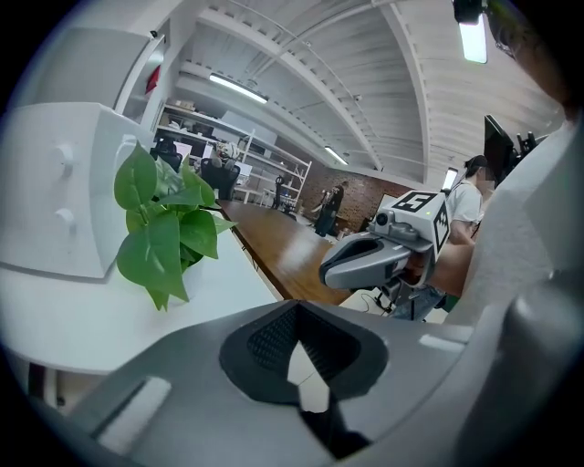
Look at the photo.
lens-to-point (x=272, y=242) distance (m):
0.59
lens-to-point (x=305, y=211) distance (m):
5.78
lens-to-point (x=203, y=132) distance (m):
2.32
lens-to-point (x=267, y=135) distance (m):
3.84
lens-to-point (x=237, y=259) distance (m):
0.34
